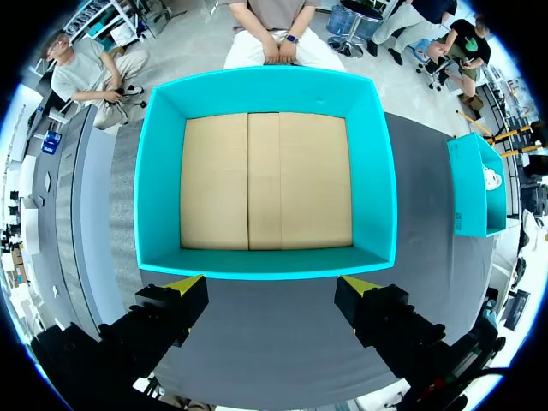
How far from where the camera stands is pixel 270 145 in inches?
13.46

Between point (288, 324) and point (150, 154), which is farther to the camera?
point (288, 324)

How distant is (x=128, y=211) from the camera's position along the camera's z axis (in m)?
0.35

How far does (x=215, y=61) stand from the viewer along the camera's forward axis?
3.698 ft

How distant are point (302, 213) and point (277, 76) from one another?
249 millimetres

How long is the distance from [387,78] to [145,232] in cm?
199.6

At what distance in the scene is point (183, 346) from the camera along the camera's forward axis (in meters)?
0.34

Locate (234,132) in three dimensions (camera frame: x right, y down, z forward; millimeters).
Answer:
(-78, -158, 340)

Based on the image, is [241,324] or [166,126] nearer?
[166,126]

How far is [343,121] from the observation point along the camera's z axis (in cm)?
34.4

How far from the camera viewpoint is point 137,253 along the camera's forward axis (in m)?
0.21

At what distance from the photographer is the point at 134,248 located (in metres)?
0.35

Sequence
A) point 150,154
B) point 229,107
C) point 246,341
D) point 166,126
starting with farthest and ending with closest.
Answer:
point 246,341, point 229,107, point 166,126, point 150,154

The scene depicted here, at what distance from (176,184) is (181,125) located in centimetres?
13.1

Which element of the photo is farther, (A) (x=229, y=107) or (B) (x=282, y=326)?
(B) (x=282, y=326)

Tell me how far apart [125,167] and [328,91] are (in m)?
0.50

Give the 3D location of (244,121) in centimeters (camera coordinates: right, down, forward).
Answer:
(-5.8, -18.3, 33.9)

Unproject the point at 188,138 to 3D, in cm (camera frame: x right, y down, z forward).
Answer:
(-18.1, -15.5, 34.1)

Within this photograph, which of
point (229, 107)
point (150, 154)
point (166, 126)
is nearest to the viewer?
point (150, 154)

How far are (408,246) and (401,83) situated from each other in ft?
5.86

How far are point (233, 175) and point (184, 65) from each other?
1.69m

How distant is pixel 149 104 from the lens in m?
0.21

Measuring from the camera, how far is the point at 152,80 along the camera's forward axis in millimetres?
1142
